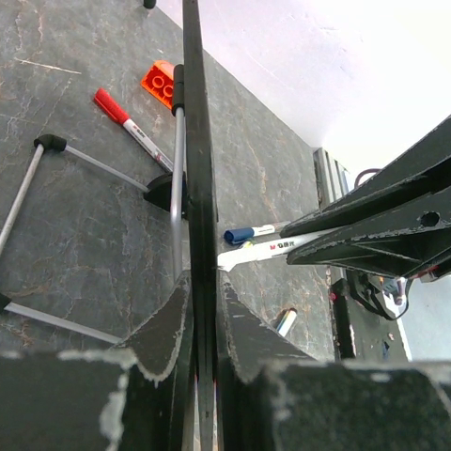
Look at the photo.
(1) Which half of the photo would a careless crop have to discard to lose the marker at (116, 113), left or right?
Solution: left
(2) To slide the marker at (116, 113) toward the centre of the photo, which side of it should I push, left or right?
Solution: left
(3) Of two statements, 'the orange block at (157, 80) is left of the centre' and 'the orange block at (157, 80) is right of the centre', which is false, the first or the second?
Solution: the second
